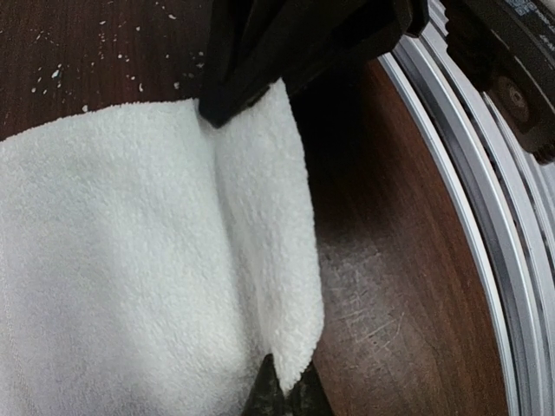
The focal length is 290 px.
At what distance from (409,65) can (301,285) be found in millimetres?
169

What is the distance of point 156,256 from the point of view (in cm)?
9.5

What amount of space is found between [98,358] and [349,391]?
10.0 cm

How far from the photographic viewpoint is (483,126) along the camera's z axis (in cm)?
15.9

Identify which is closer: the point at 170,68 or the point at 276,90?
the point at 276,90

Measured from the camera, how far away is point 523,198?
0.501ft

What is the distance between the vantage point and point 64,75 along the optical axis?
0.380ft

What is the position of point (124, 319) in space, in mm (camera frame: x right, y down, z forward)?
(-56, 36, 88)

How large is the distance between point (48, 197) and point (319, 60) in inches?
4.66

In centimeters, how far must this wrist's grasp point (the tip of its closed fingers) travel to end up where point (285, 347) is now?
2.3

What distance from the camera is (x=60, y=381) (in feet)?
0.248

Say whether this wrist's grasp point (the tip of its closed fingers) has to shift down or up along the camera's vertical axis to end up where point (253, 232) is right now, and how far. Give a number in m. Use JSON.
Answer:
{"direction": "up", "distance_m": 0.048}

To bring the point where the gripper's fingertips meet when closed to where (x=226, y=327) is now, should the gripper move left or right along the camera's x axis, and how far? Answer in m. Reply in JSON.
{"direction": "left", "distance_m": 0.021}

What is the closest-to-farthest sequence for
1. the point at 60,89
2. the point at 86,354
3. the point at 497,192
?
the point at 86,354 → the point at 60,89 → the point at 497,192

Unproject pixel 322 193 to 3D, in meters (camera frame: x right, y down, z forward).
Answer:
(0.016, -0.010, 0.125)

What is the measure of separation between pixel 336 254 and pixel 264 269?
0.139ft

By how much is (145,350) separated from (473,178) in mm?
192

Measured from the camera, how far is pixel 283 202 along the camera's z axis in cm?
8.7

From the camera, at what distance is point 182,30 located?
0.135 meters

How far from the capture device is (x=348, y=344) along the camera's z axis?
4.38 inches

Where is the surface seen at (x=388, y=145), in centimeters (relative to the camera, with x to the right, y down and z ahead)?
(5.2, -3.6, 13.8)

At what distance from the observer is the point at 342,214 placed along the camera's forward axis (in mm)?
124

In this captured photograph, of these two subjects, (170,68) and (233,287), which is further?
(170,68)

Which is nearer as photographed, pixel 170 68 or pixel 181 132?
pixel 181 132

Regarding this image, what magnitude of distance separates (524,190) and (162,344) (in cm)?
22.7

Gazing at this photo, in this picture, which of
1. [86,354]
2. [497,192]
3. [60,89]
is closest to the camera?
[86,354]

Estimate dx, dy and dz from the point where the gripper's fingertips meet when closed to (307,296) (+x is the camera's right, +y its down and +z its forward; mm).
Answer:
(5, -30, -12)
